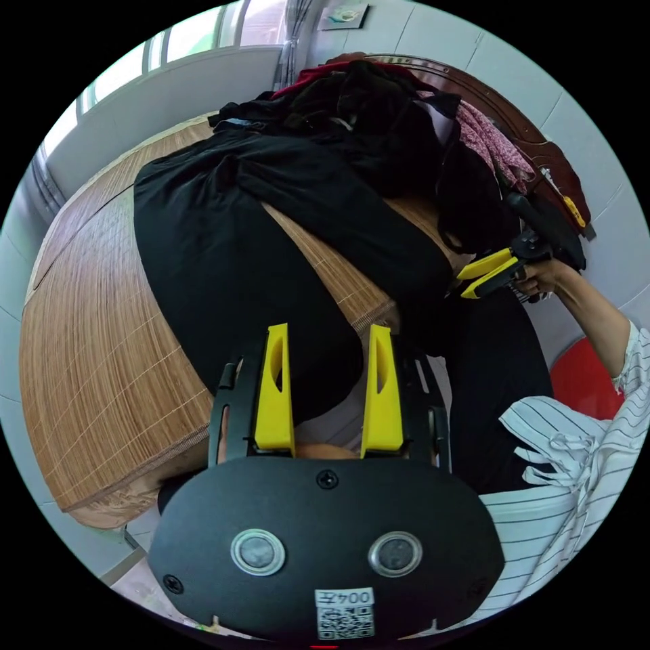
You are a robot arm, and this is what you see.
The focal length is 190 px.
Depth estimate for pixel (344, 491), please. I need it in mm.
43
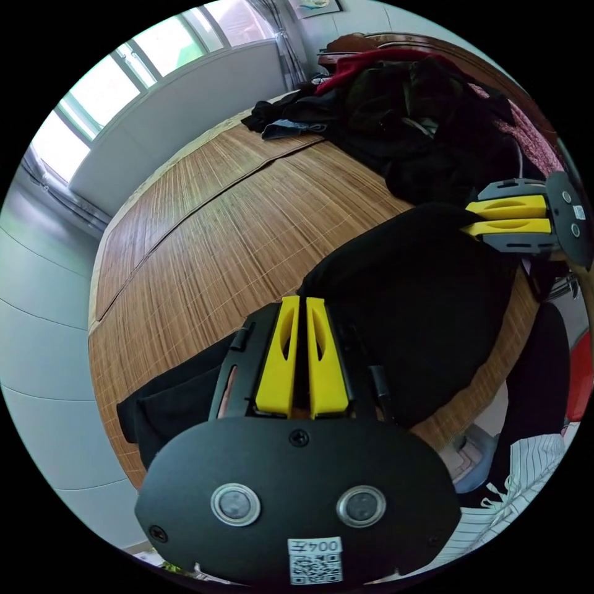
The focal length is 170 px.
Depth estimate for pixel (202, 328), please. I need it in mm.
362
